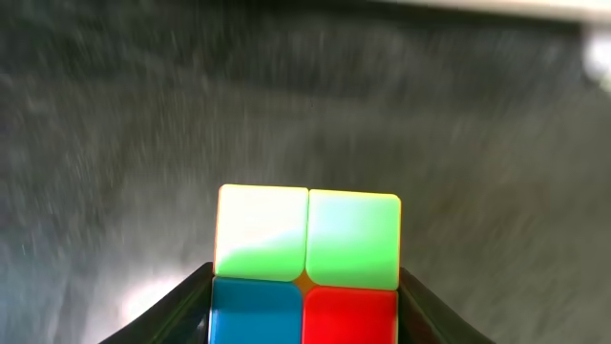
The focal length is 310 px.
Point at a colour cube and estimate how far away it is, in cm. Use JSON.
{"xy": [306, 283], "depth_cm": 8.3}
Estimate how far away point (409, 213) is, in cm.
22.9
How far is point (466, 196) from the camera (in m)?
0.234
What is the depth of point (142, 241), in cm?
21.5
